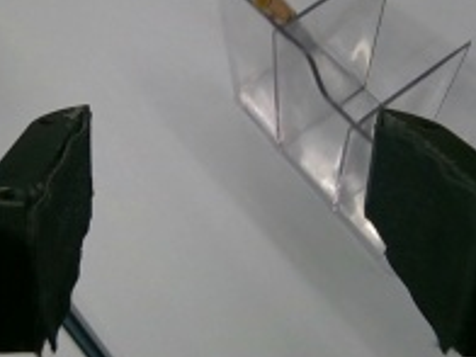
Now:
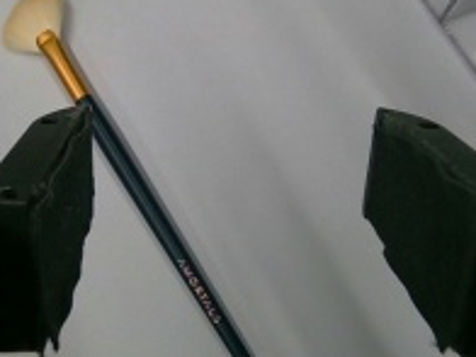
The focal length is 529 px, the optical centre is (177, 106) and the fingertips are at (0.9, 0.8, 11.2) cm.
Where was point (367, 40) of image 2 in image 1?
[229, 170]
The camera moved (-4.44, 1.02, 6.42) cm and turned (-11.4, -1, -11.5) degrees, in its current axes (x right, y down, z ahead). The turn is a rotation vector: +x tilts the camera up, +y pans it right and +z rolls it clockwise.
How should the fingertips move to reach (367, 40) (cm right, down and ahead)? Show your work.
Match in image 1: (229, 170)
Lens distortion: small
With the camera's turn undone = (229, 170) rotated by (11.4, 1, 11.5) degrees = (235, 75)
Parallax in x = 235 - 367 = -132 px
Pixels from centre = 235 - 177 = 58 px
Depth = (focal length · move right - pixels from centre · move ahead) / parallax = (529 · (-4.44) - 58 · 6.42) / (-132) = (-2348.76 - 372.36) / (-132) = -2721.12 / (-132) = 20.6 cm
Right of the camera = (x - centre x) · depth / focal length = (367 - 177) · 20.6 / 529 = 7.4 cm
Down from the camera = (y - centre y) · depth / focal length = (40 - 106) · 20.6 / 529 = -2.6 cm
Offset = (right, down, depth) - fingertips = (7.4, -2.6, 20.6) - (0.9, 0.8, 11.2) = (6.5, -3.4, 9.4) cm
Would the fingertips close on that exact spot? no
